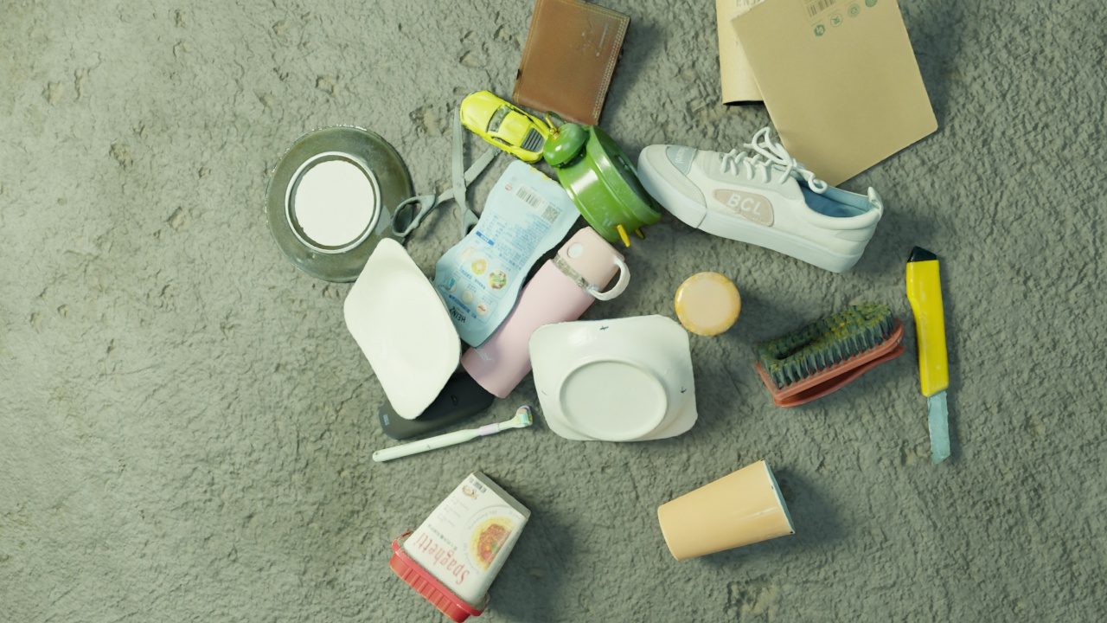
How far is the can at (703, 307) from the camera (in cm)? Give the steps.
Edges: (674, 303), (741, 303)
Real span parallel to the image plane ≈ 6.6 cm
Span in pixels = 741 − 674 = 67 px
Focal length ≈ 790 px
Distance from the camera = focal length × real span ÷ span in pixels = 790 × 6.6 ÷ 67 = 77.8 cm
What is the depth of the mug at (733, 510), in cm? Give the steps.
Edges: (663, 536), (781, 493)
Real span parallel to the image plane ≈ 12.9 cm
Span in pixels = √((781 − 663)² + (536 − 493)²) = 126 px
Distance from the camera = focal length × real span ÷ span in pixels = 790 × 12.9 ÷ 126 = 80.9 cm
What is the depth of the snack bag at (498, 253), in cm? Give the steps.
Edges: (555, 181), (452, 321)
Real span parallel to the image plane ≈ 18.4 cm
Span in pixels = √((555 − 452)² + (321 − 181)²) = 174 px
Distance from the camera = focal length × real span ÷ span in pixels = 790 × 18.4 ÷ 174 = 83.5 cm
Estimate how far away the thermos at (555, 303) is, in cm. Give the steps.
Edges: (477, 383), (613, 247)
Real span parallel to the image plane ≈ 20.2 cm
Span in pixels = √((613 − 477)² + (383 − 247)²) = 192 px
Distance from the camera = focal length × real span ÷ span in pixels = 790 × 20.2 ÷ 192 = 83.1 cm
